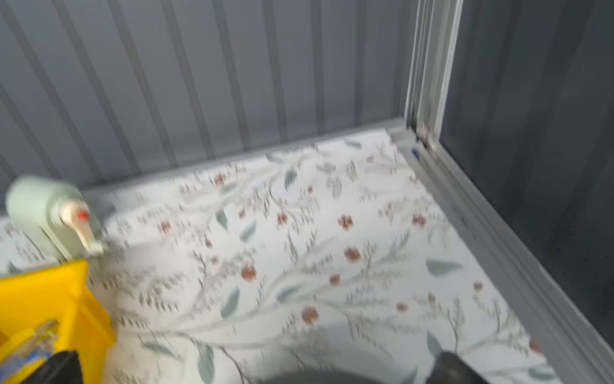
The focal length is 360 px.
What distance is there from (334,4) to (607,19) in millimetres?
251

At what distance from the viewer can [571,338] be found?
34.6 centimetres

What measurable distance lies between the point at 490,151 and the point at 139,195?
436mm

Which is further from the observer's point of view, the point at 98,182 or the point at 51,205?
the point at 98,182

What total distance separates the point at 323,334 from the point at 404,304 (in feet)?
0.25

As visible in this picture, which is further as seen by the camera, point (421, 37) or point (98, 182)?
point (98, 182)

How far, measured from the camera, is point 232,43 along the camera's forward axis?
0.42 m

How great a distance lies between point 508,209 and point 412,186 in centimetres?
10.5

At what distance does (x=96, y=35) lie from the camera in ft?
1.23

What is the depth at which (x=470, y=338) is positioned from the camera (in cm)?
32.0

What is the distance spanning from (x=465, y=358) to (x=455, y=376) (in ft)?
0.80

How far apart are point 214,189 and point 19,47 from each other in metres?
0.27

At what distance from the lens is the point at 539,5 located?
329mm

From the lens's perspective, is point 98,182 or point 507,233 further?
point 98,182

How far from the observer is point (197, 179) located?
471 millimetres

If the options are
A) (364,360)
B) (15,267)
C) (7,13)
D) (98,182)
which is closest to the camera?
(364,360)

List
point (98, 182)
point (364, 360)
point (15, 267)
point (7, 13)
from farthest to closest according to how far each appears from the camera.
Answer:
point (98, 182)
point (15, 267)
point (7, 13)
point (364, 360)

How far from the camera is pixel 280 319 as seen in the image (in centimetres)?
33.7

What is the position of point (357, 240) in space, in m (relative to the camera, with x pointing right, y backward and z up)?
(0.049, -0.391, -0.046)

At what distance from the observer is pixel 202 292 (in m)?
0.36

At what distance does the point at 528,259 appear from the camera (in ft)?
1.37

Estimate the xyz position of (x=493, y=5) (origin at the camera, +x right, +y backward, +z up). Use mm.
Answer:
(182, -380, 176)

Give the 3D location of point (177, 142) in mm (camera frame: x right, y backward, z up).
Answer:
(-189, -496, 67)
